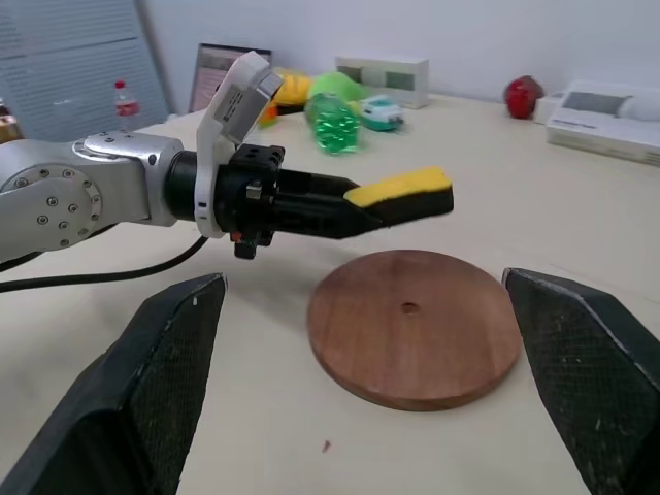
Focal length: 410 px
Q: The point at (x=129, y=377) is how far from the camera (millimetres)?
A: 59 millimetres
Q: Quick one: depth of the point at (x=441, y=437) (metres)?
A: 0.204 metres
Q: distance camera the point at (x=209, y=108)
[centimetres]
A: 22.7 centimetres
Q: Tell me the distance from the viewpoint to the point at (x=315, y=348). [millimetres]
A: 249 millimetres
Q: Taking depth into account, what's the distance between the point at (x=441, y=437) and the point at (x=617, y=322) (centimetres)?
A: 16.1 centimetres
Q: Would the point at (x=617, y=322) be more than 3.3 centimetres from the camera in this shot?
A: Yes
